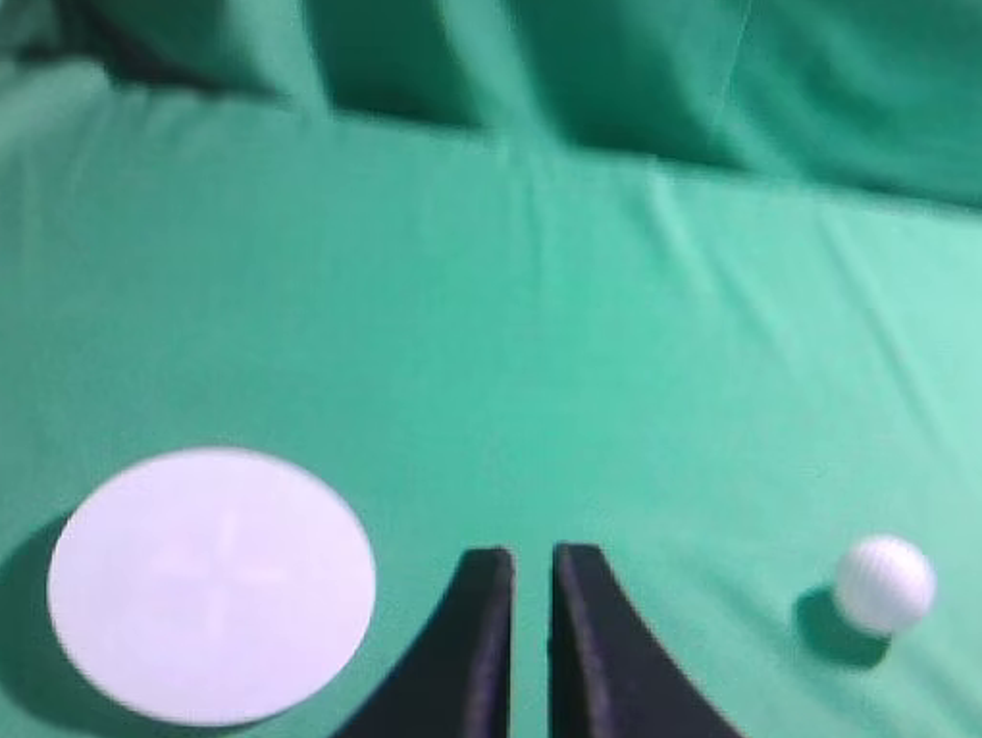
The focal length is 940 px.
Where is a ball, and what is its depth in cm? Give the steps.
Location: (888, 579)
Edges: (842, 615), (922, 555)
Span in the image = sqrt((922 - 842)**2 + (615 - 555)**2) = 100 px
True span ~ 4.3 cm
Distance from the camera = focal length * true span / span in the image = 940 * 4.3 / 100 = 40.4 cm
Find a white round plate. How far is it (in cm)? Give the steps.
Location: (210, 582)
Edges: (49, 587), (374, 587)
Span in the image = 374 - 49 = 325 px
True span ~ 11.7 cm
Distance from the camera = focal length * true span / span in the image = 940 * 11.7 / 325 = 33.8 cm
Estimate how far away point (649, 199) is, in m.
0.67
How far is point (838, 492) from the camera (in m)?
0.48
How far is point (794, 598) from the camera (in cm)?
42.4
